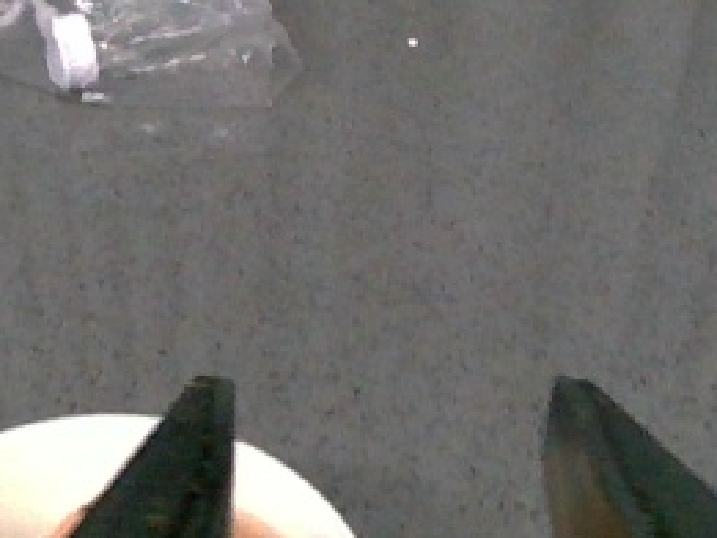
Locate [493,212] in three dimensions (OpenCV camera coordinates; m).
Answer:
(0.050, -0.022, 0.419)

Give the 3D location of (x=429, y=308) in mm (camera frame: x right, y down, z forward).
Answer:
(23, 13, 372)

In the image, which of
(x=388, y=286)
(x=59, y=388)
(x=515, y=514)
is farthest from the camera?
(x=388, y=286)

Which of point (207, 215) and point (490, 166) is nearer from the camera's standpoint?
point (207, 215)

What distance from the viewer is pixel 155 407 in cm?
32.7

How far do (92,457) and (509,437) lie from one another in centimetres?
12.8

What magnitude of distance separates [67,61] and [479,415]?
0.24 m

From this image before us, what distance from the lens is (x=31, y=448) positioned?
0.25 metres

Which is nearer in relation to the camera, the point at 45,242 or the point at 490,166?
the point at 45,242

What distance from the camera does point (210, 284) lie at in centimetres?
37.5

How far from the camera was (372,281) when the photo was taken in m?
0.38

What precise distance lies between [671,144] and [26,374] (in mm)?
284

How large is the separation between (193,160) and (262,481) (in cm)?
21.3

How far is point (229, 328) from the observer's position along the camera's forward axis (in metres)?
0.36

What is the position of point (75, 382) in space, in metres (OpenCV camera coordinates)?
(-0.086, 0.034, 0.332)

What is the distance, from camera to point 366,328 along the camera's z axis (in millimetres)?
362

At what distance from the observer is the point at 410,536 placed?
297 millimetres

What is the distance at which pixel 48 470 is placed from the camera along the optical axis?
0.827ft

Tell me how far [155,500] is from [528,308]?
11.92 inches

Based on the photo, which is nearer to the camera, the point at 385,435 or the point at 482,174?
the point at 385,435

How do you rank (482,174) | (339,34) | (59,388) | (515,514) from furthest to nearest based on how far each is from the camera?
(339,34)
(482,174)
(59,388)
(515,514)

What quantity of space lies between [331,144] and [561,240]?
0.10m

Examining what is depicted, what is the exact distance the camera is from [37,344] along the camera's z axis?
1.131 ft
